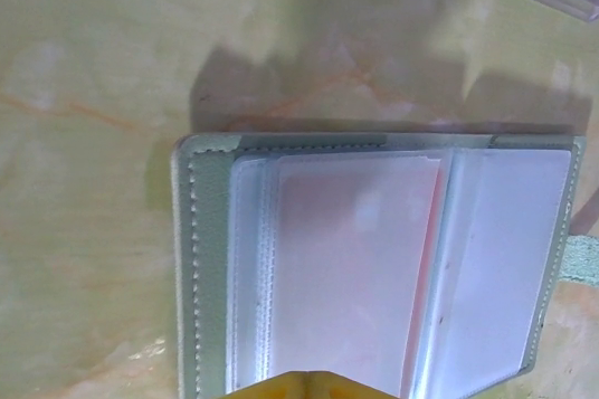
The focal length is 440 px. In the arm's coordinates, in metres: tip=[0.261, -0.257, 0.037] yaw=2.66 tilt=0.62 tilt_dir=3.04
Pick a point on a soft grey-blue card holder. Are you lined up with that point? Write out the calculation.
Soft grey-blue card holder: at (197, 297)
Where the gripper would land if it went straight down: (267, 328)
Gap right in the picture: about -0.016 m
Gap up in the picture: about 0.011 m
Picture right, in the arm's axes = (cos(yaw), sin(yaw)) = (cos(2.66), sin(2.66)) = (-0.886, 0.463)
Picture up, in the arm's axes = (-sin(yaw), cos(yaw)) = (-0.463, -0.886)
Move = gap right * picture right + gap up * picture up = -0.016 * (-0.886, 0.463) + 0.011 * (-0.463, -0.886) = (0.009, -0.017) m
Goal = tip + move = (0.261, -0.257) + (0.009, -0.017) = (0.270, -0.274) m
Distance to move = sqrt(0.009^2 + (-0.017)^2) = 0.019 m
Lined up (within 0.02 m)? 0.019 < 0.02, so yes
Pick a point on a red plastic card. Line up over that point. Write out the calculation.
Red plastic card: at (359, 264)
Where the gripper would land if it went straight down: (267, 328)
Gap right in the picture: about 0.027 m
Gap up in the picture: about 0.013 m
Picture right, in the arm's axes = (cos(yaw), sin(yaw)) = (cos(2.66), sin(2.66)) = (-0.886, 0.463)
Picture up, in the arm's axes = (-sin(yaw), cos(yaw)) = (-0.463, -0.886)
Move = gap right * picture right + gap up * picture up = 0.027 * (-0.886, 0.463) + 0.013 * (-0.463, -0.886) = (-0.030, 0.001) m
Goal = tip + move = (0.261, -0.257) + (-0.030, 0.001) = (0.231, -0.256) m
Distance to move = sqrt((-0.030)^2 + 0.001^2) = 0.030 m
Already lined up (within 0.02 m)? 0.030 >= 0.02, so no
